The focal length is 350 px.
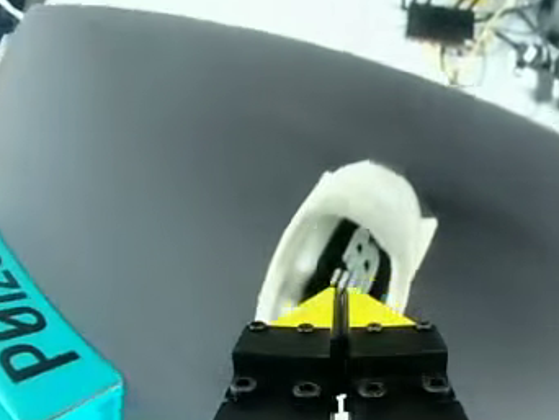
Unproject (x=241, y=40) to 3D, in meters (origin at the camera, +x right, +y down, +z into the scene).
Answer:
(-0.040, -0.153, 0.289)

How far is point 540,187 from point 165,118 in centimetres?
33.5

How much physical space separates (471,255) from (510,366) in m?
0.109

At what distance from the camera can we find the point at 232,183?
290mm

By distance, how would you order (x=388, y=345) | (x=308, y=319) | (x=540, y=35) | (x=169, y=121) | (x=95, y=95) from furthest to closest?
(x=540, y=35) > (x=95, y=95) > (x=169, y=121) > (x=308, y=319) > (x=388, y=345)

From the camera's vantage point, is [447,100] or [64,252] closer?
[447,100]

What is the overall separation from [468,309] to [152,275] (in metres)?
0.281

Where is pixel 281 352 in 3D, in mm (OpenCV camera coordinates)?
(-1, 36, 83)

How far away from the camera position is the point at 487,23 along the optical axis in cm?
72.3

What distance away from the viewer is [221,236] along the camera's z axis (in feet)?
0.966

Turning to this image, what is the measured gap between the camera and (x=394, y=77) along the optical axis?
24.6 cm

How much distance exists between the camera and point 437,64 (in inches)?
31.94

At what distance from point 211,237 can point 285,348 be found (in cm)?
22.1

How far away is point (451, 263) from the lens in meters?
0.235

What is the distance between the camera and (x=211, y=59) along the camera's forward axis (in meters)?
0.298

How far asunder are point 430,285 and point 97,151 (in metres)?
0.356

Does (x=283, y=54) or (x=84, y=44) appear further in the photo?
(x=84, y=44)

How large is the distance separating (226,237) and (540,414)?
1.081 ft

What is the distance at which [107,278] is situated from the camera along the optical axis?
34.3cm

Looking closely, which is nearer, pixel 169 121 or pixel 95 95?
pixel 169 121

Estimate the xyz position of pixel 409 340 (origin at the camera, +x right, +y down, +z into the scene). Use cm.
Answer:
(3.3, 3.6, 8.3)

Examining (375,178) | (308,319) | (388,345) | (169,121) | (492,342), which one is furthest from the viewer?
(169,121)

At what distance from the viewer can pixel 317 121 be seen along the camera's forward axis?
0.266 meters
